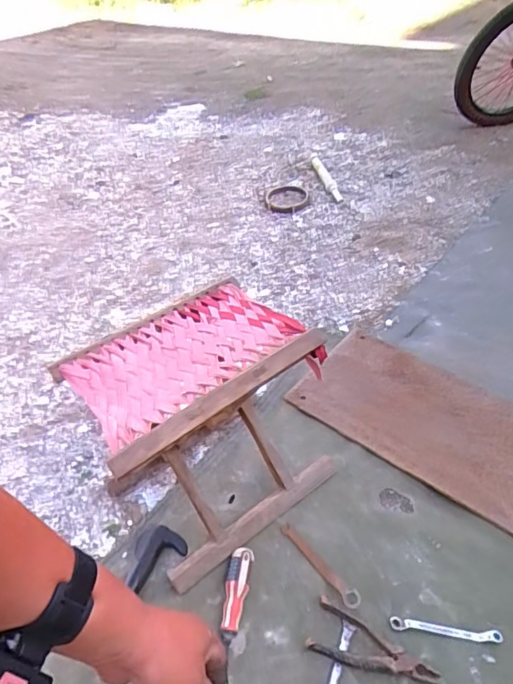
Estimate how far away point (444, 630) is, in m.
0.657
